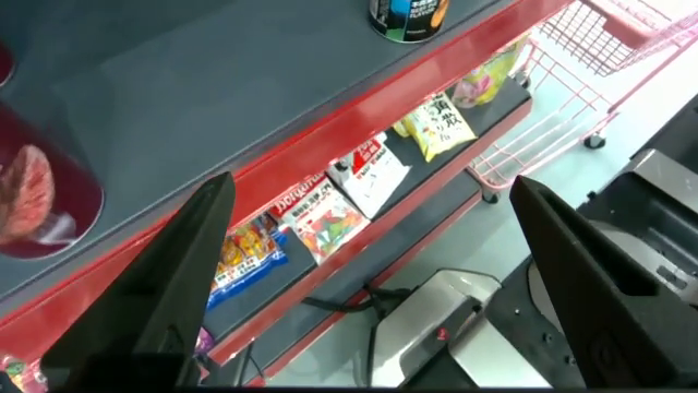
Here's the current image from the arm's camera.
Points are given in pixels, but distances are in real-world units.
Give an estimate of the distance between point (331, 265) and point (678, 31). Roughly is fine. 83 centimeters
How far is it from point (136, 340) over to point (108, 40)? Roughly is fine. 32 centimeters
Is point (86, 193) nearer to the point the photo was taken from than point (108, 40)? Yes or no? Yes
Say the depth of point (172, 66). Roughly is fine. 28 centimeters
Estimate how far from the lens point (678, 31) is. Roughly is fine. 71 centimeters
I need the actual distance from point (505, 67) to point (86, 193), not the on-screen one. Roughly is fine. 79 centimeters
